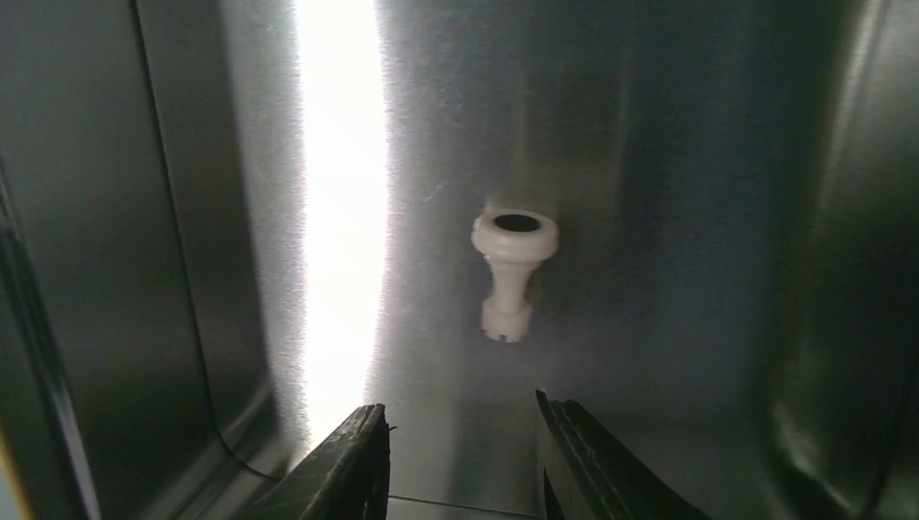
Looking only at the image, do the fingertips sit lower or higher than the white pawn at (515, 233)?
In the image, the fingertips appear lower than the white pawn at (515, 233).
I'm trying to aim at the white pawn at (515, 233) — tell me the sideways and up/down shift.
To line the gripper up with the white pawn, it should move 1 cm to the right and 4 cm up.
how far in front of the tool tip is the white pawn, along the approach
The axial distance from the jaws to the white pawn is 2 cm.
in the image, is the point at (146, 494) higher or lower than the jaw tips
In the image, the point at (146, 494) appears lower than the jaw tips.
